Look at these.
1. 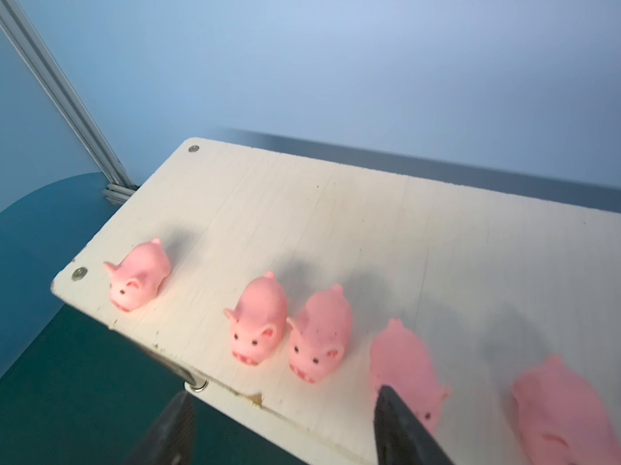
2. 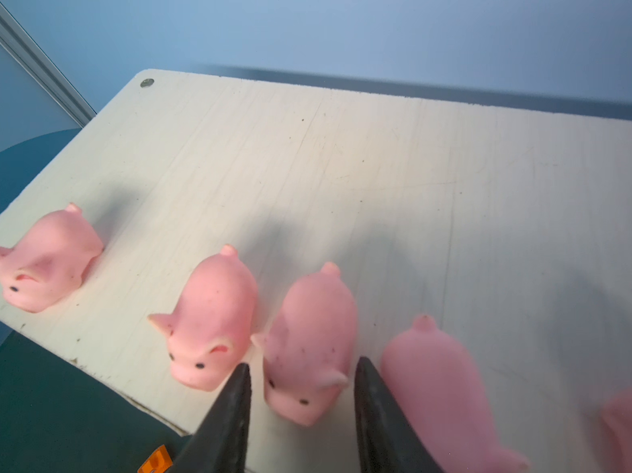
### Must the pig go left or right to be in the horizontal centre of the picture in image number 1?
Left.

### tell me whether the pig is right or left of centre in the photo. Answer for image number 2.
Left.

